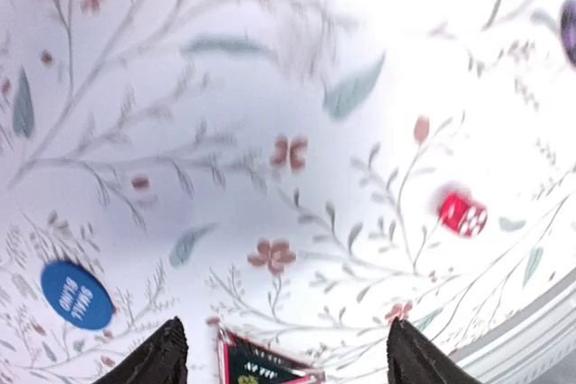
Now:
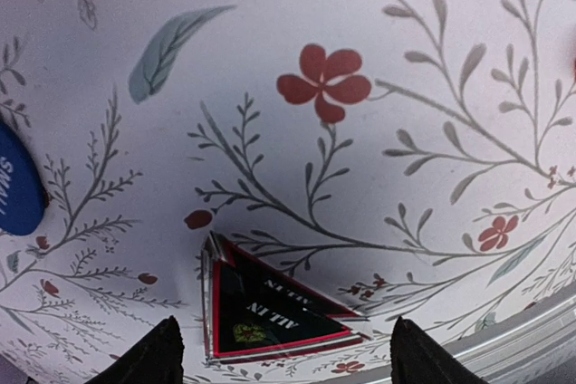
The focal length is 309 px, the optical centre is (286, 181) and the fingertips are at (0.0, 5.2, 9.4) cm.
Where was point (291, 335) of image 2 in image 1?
[274, 382]
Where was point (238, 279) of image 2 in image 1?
[238, 349]
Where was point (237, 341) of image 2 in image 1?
out of view
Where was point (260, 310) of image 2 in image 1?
[253, 366]
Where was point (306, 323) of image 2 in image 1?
[282, 374]
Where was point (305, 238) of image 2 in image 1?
[273, 326]
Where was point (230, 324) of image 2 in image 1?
[235, 376]
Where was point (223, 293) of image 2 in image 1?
[230, 358]
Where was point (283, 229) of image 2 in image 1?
[260, 322]
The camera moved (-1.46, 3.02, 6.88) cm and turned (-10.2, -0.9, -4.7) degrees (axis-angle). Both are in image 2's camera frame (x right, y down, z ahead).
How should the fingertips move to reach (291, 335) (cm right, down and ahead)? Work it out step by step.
Match in image 1: (274, 382)
Lens distortion: too large to triangulate
Depth by eye ≈ 9.7 cm
Right of the camera ≈ 0.2 cm
Down from the camera ≈ 5.3 cm
Offset = (right, down, depth) - fingertips = (0.2, 5.3, 9.7) - (0.0, 5.2, 9.4) = (0.2, 0.1, 0.3) cm
Is that point where the fingertips would close? yes
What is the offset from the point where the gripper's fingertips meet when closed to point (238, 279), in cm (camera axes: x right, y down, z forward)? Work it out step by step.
Match in image 1: (238, 349)
Lens distortion: too large to triangulate
Depth by eye ≈ 8.8 cm
Right of the camera = (x - centre x) * depth / focal length = (238 - 286) * 8.8 / 309 = -1.4 cm
Down from the camera = (y - centre y) * depth / focal length = (279 - 181) * 8.8 / 309 = 2.8 cm
Offset = (right, down, depth) - fingertips = (-1.4, 2.8, 8.8) - (0.0, 5.2, 9.4) = (-1.4, -2.4, -0.6) cm
Is that point where the fingertips would close? no
